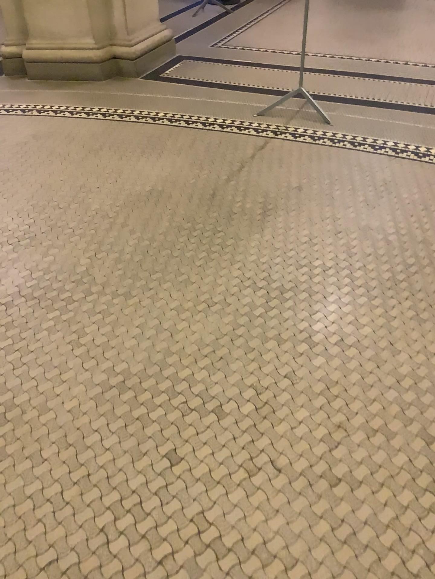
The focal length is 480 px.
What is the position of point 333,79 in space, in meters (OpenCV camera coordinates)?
(0.94, -1.65, 3.89)

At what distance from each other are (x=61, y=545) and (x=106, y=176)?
198 centimetres

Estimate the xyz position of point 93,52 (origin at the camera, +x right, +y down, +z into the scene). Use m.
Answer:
(-1.01, -1.89, 3.91)

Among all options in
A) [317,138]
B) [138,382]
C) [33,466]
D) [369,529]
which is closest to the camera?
[369,529]

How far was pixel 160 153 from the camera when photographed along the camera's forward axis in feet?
9.61

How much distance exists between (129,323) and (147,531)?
768mm

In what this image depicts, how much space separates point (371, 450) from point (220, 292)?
32.6 inches

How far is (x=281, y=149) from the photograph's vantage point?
293 centimetres

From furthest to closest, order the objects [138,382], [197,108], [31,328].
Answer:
1. [197,108]
2. [31,328]
3. [138,382]

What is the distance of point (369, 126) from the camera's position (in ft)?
10.4

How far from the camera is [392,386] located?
156 cm

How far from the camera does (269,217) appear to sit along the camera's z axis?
235 centimetres

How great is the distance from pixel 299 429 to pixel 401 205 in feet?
4.73

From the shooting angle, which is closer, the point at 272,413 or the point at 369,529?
the point at 369,529

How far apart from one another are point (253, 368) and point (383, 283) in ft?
2.29

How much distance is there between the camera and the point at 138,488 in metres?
1.31

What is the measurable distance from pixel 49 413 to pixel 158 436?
1.18 ft

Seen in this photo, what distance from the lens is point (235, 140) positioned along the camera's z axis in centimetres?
305

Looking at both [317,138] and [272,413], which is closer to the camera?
[272,413]

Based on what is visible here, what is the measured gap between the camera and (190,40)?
16.2 feet

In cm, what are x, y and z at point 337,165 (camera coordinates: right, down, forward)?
(70, -68, 276)

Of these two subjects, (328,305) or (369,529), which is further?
(328,305)

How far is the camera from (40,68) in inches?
160
